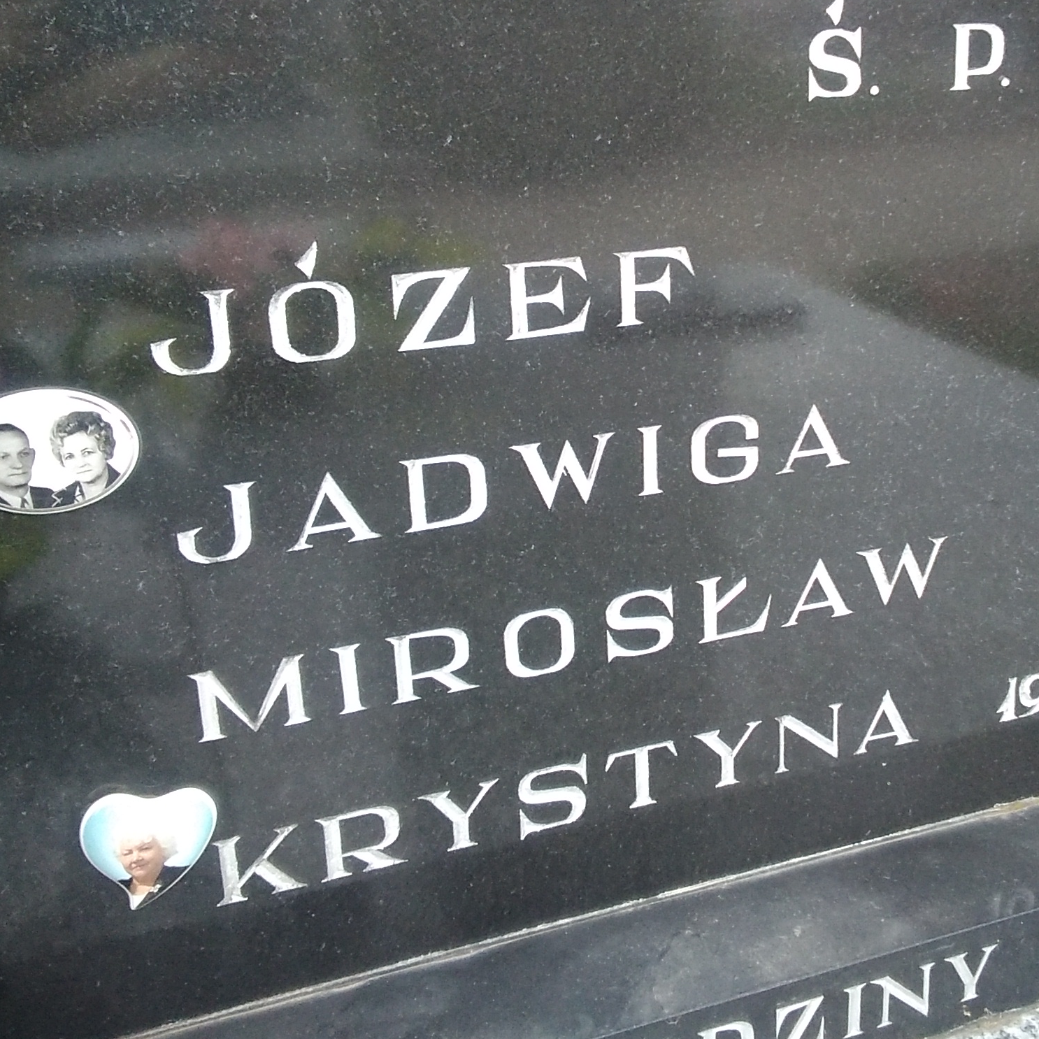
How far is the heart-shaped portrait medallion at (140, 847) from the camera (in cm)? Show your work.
Edges: (102, 873), (199, 787)
Physical size ≈ 9.2 cm
Size in the image = √((199 − 102)² + (873 − 787)²) = 130 px
Focal length ≈ 1520 px
Distance = focal length × physical size / size in the image = 1520 × 9.2 / 130 = 107.6 cm
